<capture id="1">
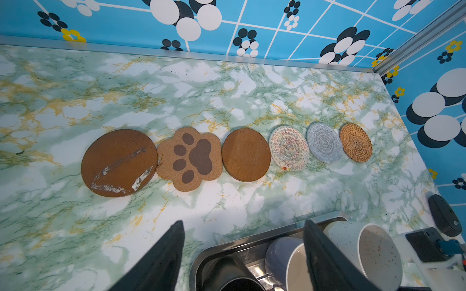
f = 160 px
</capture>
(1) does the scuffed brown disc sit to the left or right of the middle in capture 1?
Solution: left
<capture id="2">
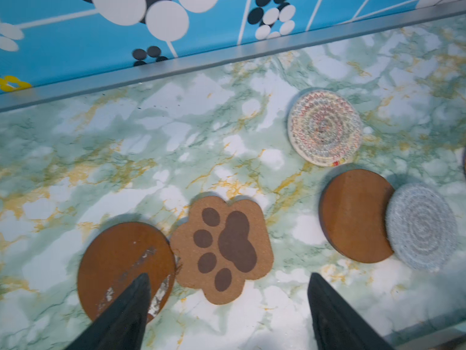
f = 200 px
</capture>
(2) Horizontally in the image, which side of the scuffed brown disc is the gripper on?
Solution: left
